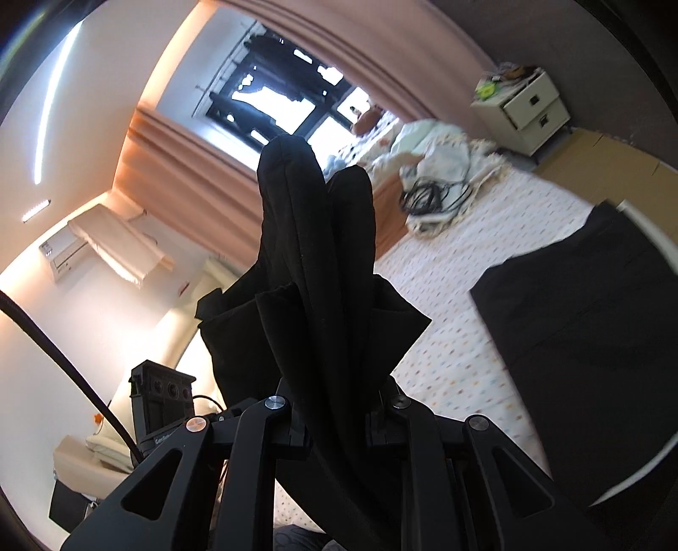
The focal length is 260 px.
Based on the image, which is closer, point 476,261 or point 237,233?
point 476,261

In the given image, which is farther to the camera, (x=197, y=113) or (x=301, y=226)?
(x=197, y=113)

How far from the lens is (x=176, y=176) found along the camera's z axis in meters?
1.779

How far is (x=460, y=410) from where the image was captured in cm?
30.2

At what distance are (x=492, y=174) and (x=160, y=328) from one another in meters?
2.061

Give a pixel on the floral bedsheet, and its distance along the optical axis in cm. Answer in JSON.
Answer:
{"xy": [458, 339], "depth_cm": 38.8}

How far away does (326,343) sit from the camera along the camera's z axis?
0.084 metres

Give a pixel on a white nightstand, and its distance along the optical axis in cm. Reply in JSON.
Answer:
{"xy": [526, 110], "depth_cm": 78.7}

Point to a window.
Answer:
[271, 102]

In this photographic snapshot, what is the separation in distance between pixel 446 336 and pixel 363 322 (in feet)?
1.231

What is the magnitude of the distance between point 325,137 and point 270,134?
2.058 feet

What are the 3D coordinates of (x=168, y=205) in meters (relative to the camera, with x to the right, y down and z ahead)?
(-1.490, -0.728, 1.959)

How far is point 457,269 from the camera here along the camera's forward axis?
49.3cm

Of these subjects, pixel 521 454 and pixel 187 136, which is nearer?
pixel 521 454

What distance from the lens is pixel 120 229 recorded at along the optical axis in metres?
1.634

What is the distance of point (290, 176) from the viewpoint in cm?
9.4

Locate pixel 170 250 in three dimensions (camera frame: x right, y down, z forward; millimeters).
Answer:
(-1519, -334, 2089)

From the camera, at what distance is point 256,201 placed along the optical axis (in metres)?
1.904

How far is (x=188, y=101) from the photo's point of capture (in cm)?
176.9

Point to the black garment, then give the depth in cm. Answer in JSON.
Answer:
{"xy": [314, 263], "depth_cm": 9.0}

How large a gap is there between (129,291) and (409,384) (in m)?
2.142
